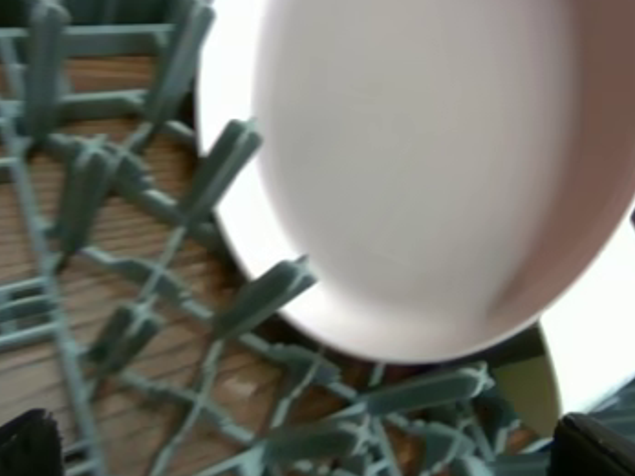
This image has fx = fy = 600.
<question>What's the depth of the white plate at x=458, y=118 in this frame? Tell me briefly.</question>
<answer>The camera is 19.4cm from the white plate at x=458, y=118.</answer>
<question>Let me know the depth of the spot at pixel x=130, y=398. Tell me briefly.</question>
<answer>Somewhere near 22.8cm.</answer>
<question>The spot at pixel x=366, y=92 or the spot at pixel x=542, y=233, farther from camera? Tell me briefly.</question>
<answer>That's the spot at pixel x=366, y=92.</answer>
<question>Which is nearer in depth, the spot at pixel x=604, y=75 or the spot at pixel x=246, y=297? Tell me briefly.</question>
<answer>The spot at pixel x=604, y=75 is nearer the lens.</answer>
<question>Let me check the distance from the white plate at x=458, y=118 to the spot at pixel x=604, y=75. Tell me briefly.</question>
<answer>That's roughly 4.6cm.</answer>
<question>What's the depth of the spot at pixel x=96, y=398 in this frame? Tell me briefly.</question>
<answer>That's 22.4cm.</answer>
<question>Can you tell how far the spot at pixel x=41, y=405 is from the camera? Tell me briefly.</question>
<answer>21.4cm, roughly.</answer>
